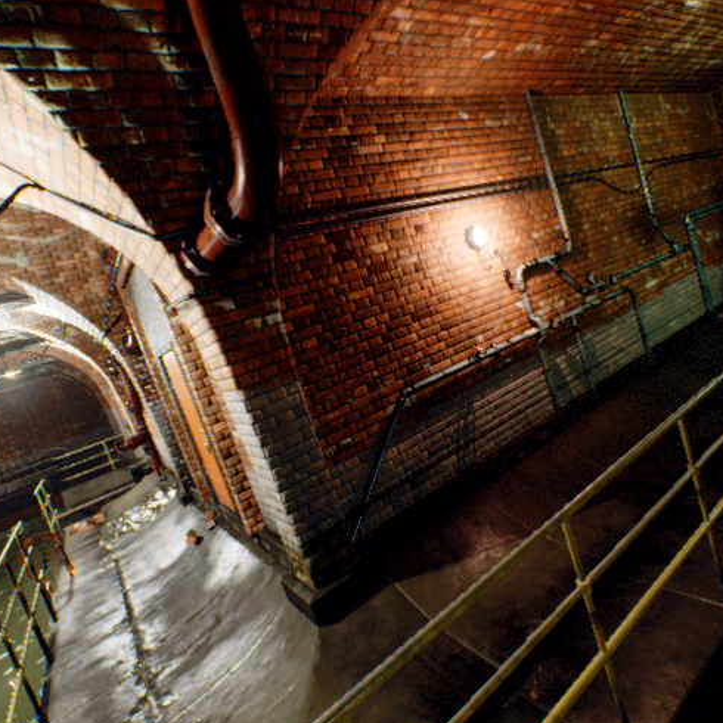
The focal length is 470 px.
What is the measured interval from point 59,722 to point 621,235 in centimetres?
840

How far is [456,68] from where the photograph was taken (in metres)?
4.68

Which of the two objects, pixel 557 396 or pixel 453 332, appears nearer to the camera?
pixel 453 332

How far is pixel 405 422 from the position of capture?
14.5 feet

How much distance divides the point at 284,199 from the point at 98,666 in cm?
496

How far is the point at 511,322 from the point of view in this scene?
5259mm

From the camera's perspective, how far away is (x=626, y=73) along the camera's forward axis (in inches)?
247

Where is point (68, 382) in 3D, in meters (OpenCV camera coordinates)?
(-14.34, 1.07, 24.90)

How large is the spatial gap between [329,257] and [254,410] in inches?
59.9

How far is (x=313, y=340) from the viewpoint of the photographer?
4.06m

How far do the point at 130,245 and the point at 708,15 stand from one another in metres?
7.35

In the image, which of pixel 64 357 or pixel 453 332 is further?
pixel 64 357

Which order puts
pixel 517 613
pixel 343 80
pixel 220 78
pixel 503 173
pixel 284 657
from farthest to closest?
pixel 503 173
pixel 343 80
pixel 284 657
pixel 517 613
pixel 220 78

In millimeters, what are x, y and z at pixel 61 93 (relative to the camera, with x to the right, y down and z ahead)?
(-1531, -1383, 2602)

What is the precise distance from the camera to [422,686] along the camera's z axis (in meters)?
2.99

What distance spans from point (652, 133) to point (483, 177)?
14.0 ft

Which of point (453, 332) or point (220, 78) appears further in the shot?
point (453, 332)

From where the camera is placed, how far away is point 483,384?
4.96 metres

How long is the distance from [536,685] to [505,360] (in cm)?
313

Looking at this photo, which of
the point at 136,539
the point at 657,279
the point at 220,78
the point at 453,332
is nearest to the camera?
the point at 220,78

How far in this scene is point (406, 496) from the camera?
4.36 m

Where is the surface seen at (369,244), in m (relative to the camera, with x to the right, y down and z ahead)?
(0.10, -1.09, 4.42)

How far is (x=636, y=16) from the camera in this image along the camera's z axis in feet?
16.6
